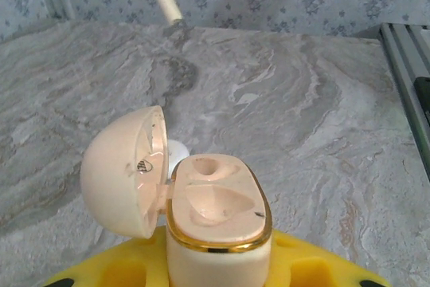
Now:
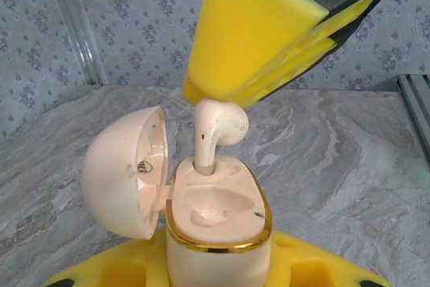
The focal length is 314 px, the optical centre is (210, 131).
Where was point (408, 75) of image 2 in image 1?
[390, 24]
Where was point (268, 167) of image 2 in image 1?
[247, 105]
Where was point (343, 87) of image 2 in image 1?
[325, 34]
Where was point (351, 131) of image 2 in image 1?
[332, 75]
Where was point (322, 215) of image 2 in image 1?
[299, 153]
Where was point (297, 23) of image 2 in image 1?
out of view
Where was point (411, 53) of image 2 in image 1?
[397, 0]
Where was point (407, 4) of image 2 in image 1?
out of view
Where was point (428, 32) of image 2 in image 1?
out of view
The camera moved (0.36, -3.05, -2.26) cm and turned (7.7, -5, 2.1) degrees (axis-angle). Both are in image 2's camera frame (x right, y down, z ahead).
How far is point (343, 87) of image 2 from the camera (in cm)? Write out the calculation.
In image 1: (325, 34)
Lens distortion: small
Without the rotation = (325, 34) rotated by (-7.7, 5, -2.1) degrees = (350, 71)
Shift in y = 71 - 87 = -16 px
Pixels from centre = 71 - 131 = -60 px
Depth = (focal length * move down - pixels from centre * move ahead) / shift = (314 * (-3.05) - (-60) * (-2.26)) / (-16) = (-957.7 - 135.6) / (-16) = -1093.3 / (-16) = 68.3 cm
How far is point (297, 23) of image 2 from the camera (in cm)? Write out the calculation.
In image 1: out of view, so can't triangulate
Estimated depth: about 7.9 cm
